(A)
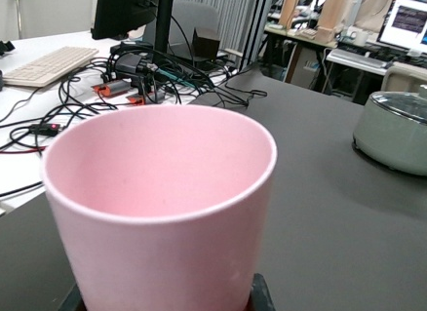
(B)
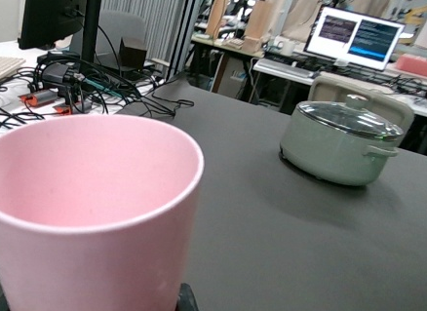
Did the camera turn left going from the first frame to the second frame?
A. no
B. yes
A
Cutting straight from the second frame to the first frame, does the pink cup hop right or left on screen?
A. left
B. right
B
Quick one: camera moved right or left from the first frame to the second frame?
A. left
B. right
B
